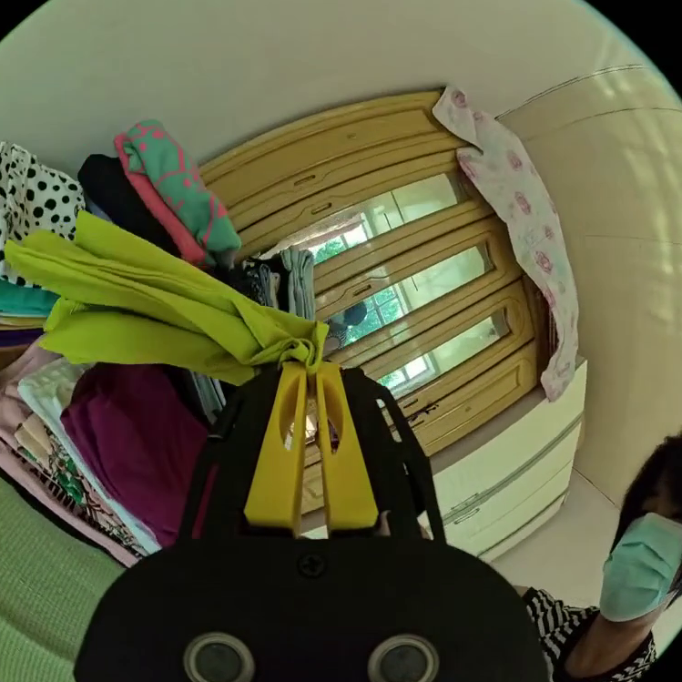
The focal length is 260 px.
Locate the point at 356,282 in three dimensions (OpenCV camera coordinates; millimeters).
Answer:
(70, -256, 1118)

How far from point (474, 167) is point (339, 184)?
31.85 inches

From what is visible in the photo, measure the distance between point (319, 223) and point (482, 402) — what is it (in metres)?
1.407

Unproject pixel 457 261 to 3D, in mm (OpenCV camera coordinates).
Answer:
(618, -426, 1267)

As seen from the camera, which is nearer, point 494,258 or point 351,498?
point 351,498

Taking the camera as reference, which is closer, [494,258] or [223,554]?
[223,554]

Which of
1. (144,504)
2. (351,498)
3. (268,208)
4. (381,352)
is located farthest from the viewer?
(381,352)

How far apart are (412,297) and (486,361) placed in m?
0.678

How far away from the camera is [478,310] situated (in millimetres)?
1368

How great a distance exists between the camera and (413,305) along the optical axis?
122.9 cm

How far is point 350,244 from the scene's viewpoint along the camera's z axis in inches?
42.83

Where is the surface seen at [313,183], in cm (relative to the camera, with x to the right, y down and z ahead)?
(-9.6, -65.4, 95.8)

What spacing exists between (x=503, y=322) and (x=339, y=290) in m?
1.086

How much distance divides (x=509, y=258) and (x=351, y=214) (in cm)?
101.4

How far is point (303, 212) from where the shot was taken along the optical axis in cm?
96.9

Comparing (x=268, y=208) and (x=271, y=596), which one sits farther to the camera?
(x=268, y=208)

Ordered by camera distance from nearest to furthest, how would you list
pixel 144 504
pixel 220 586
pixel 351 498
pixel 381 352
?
pixel 220 586 → pixel 351 498 → pixel 144 504 → pixel 381 352

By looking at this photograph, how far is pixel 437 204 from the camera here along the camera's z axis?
1169 mm

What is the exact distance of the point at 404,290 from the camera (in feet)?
3.937

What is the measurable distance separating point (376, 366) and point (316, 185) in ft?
2.772

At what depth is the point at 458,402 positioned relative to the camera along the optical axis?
144.3 centimetres

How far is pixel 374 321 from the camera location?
118.5cm

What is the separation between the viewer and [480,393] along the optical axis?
1.483 metres
